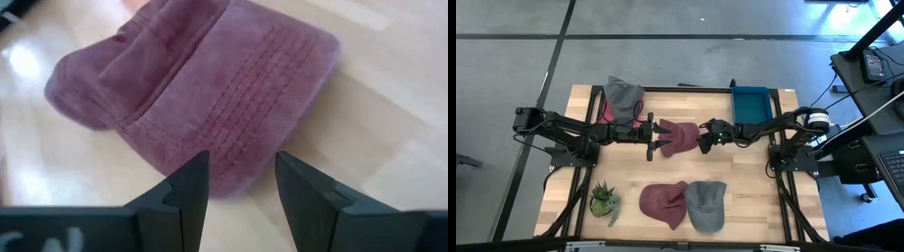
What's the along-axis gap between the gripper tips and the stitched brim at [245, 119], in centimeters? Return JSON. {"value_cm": 2.0}
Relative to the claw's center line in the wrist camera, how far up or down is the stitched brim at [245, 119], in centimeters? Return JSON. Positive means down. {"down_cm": -1.7}
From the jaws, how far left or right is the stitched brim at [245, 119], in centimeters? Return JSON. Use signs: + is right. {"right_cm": 0.1}
